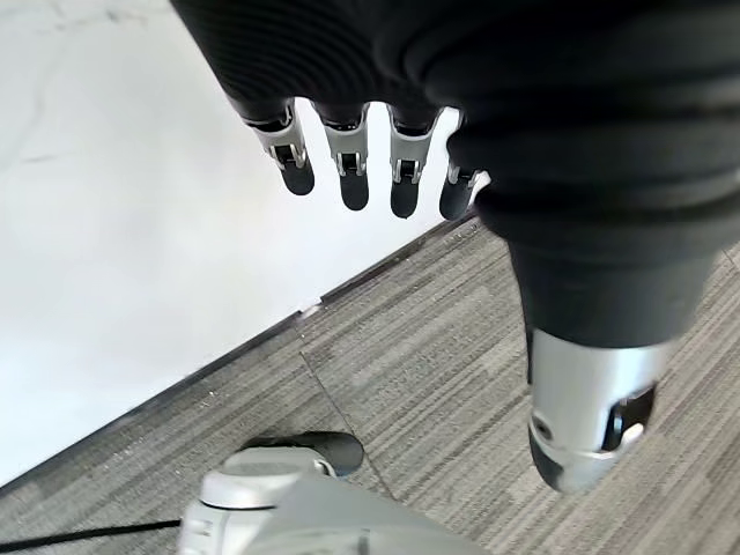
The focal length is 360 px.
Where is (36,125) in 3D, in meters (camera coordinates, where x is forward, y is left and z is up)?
(0.182, 0.173, 0.087)

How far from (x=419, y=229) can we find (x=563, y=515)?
0.51m

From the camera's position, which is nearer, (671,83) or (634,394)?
(671,83)

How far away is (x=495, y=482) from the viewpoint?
1.869ft

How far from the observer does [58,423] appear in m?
0.42

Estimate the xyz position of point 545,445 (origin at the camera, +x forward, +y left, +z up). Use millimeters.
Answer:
(79, -36, -32)

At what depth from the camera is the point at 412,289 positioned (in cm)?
63.0

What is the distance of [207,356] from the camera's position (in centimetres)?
49.5

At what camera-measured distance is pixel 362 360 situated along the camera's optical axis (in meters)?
0.58

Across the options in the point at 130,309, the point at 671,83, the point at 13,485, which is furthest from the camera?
the point at 13,485

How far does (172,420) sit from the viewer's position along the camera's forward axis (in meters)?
0.51

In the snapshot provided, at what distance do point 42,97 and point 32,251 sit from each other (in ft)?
0.34

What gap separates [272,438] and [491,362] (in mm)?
375

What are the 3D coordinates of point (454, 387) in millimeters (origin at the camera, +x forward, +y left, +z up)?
(600, -127, -149)

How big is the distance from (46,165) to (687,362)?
0.95m

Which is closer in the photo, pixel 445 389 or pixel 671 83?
pixel 671 83

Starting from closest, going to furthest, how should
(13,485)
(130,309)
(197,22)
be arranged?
(197,22) → (130,309) → (13,485)

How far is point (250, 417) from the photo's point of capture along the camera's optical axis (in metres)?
0.53

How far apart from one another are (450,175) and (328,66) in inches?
3.70

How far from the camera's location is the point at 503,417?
602 millimetres

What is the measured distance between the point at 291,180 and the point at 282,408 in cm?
44.8

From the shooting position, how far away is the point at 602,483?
60.8cm

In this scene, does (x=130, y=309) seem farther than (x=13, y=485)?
No
